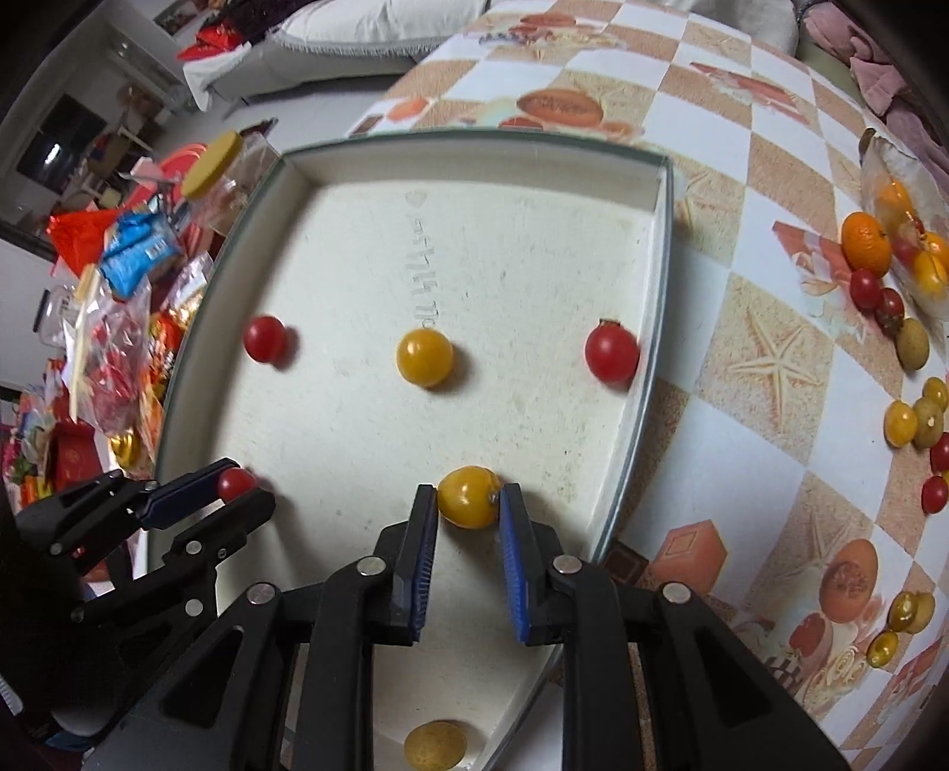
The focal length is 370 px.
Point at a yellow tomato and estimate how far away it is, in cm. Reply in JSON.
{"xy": [469, 491], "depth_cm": 11.5}
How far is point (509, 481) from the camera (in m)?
0.129
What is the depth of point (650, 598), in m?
0.069
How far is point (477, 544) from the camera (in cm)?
12.8
